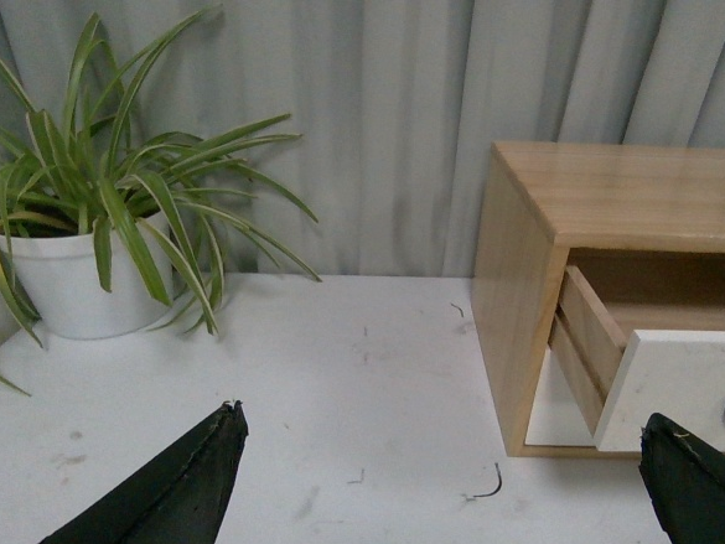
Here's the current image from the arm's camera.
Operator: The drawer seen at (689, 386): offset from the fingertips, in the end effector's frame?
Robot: right by 14.6cm; down by 9.4cm; forward by 12.1cm
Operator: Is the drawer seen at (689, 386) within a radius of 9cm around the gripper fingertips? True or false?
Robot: false
